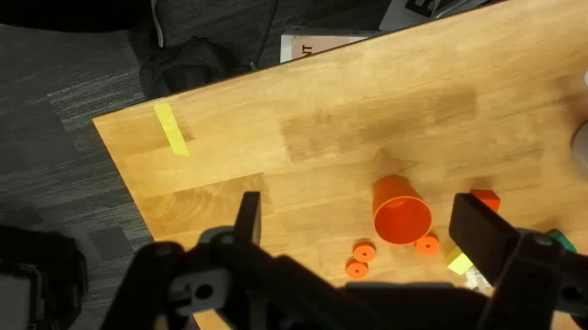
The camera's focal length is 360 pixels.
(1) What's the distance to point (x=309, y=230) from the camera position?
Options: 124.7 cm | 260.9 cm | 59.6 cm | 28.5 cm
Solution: 59.6 cm
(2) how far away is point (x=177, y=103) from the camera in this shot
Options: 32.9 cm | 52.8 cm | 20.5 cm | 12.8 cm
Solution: 52.8 cm
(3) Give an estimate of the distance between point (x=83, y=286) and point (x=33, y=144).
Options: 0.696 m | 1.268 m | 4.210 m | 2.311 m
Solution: 0.696 m
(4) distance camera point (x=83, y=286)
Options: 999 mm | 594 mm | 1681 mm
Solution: 1681 mm
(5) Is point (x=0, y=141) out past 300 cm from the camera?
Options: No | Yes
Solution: No
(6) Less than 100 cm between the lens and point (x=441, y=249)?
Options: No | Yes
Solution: Yes
